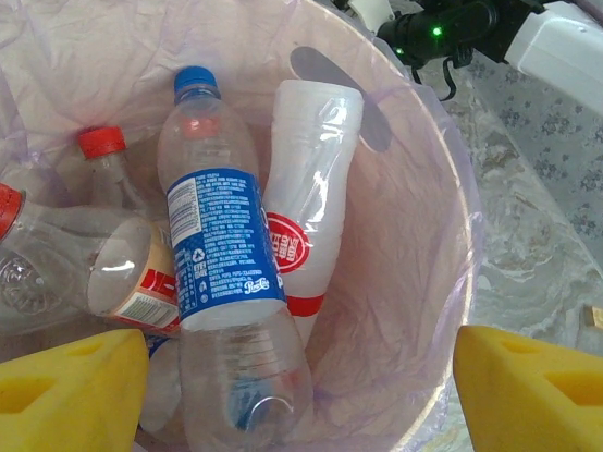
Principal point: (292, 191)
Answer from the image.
Describe the white-and-red label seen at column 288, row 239's position with the gripper's fingertips as the reference point: three values x, y, z in meters, camera axes x right, y up, z backward.
(-0.004, 0.007, -0.162)
Position of the bottle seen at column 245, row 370 w.r.t. the fingertips, camera axes x right, y up, z backward, in meters.
(-0.023, -0.049, -0.105)
